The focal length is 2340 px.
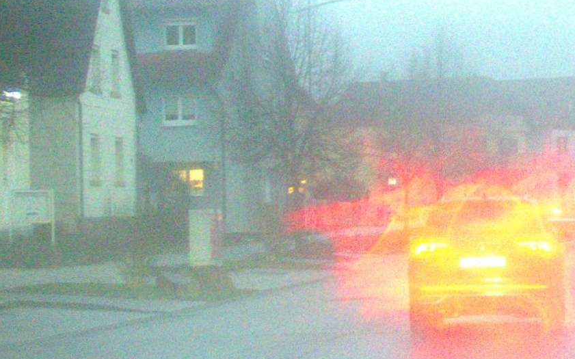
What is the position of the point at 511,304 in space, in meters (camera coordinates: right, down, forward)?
(2.52, 1.40, 26.34)

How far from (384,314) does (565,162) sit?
142 feet

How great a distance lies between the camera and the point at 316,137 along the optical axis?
7068 centimetres

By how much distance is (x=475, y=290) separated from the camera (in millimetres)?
26421

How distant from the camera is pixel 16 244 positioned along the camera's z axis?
56688mm

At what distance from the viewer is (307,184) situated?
70.3m

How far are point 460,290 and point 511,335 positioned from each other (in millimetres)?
765

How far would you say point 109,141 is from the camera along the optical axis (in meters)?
70.3

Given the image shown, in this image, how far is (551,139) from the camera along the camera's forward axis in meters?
69.4

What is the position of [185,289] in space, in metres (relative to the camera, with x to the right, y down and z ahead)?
(-1.87, 2.01, 43.13)

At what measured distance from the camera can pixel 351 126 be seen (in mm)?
70395

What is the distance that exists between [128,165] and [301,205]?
14836 mm

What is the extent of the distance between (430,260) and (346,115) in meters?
43.7

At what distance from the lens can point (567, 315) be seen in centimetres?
2631

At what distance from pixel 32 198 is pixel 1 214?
13.4 ft

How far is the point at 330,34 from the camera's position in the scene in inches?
2750

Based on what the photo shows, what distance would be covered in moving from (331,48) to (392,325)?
144ft

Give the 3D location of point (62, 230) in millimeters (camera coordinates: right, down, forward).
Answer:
(-5685, 1274, 59680)
